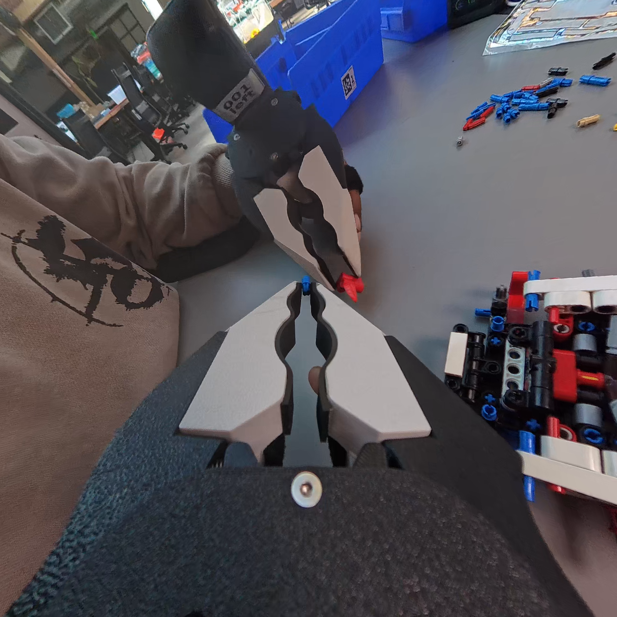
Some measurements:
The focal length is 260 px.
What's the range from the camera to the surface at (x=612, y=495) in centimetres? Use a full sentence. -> In camera coordinates, the surface at (x=612, y=495) has a depth of 8.3 centimetres.
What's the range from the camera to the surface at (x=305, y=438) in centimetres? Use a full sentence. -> In camera coordinates, the surface at (x=305, y=438) has a depth of 17.3 centimetres.
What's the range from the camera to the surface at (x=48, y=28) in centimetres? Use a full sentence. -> In camera coordinates, the surface at (x=48, y=28) has a depth of 420.1 centimetres.
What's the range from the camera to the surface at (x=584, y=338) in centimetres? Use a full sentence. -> In camera coordinates, the surface at (x=584, y=338) has a depth of 11.5 centimetres.
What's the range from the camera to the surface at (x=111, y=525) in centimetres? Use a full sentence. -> In camera coordinates, the surface at (x=111, y=525) has a depth of 4.8 centimetres.
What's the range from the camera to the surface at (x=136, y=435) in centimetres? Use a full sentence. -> In camera coordinates, the surface at (x=136, y=435) has a depth of 6.2 centimetres.
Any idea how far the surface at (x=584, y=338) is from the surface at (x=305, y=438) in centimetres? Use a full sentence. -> Between the surface at (x=584, y=338) and the surface at (x=305, y=438), the distance is 15.6 centimetres.
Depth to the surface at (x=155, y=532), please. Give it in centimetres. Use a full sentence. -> The surface at (x=155, y=532) appears at a camera distance of 4.4 centimetres.
